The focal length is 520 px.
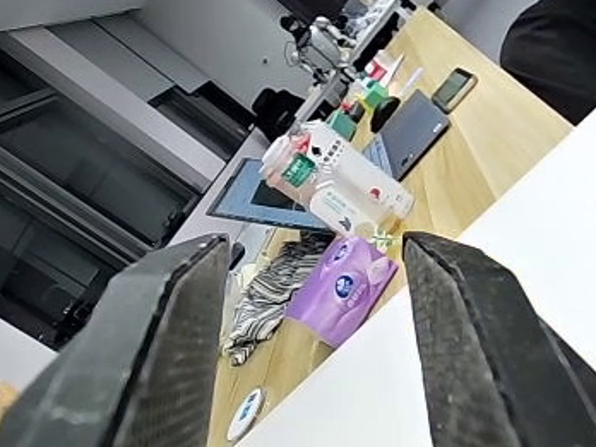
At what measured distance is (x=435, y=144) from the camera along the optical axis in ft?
2.63

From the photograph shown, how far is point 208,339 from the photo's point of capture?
82mm

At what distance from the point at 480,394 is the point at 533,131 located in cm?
57.1

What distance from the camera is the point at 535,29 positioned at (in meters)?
0.83

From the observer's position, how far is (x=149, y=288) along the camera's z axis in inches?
2.77

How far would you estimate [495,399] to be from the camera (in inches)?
2.30

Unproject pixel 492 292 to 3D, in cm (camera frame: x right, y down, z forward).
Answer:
(2.6, 0.9, 7.0)

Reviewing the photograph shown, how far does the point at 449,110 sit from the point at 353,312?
423mm

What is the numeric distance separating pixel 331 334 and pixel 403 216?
8.17 inches

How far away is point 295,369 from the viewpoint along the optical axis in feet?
2.26

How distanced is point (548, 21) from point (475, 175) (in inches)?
15.42

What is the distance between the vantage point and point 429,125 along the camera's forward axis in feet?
2.83

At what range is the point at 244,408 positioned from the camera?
74.6 cm

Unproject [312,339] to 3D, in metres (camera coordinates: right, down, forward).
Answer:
(0.020, 0.159, 0.708)

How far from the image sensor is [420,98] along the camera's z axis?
40.52 inches

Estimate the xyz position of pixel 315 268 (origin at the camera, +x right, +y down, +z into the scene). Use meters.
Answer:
(0.023, 0.055, 0.641)
